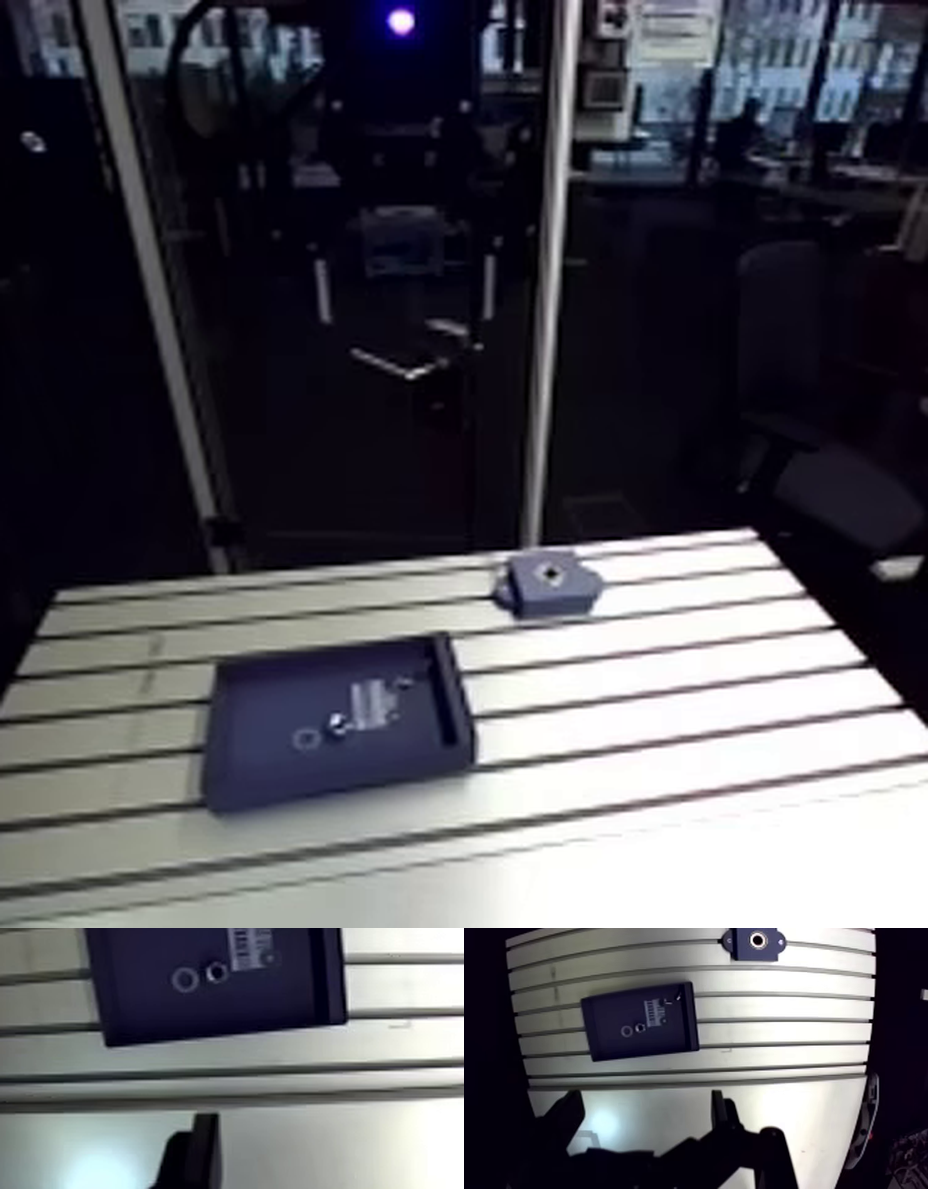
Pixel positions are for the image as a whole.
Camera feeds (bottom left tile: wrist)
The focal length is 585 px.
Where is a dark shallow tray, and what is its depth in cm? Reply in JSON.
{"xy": [138, 1001], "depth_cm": 50.6}
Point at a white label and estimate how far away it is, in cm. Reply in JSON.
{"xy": [250, 930], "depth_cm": 48.3}
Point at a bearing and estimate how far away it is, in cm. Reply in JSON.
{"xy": [187, 980], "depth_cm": 49.8}
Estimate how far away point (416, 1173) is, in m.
0.563
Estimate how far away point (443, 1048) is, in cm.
52.7
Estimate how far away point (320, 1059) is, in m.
0.531
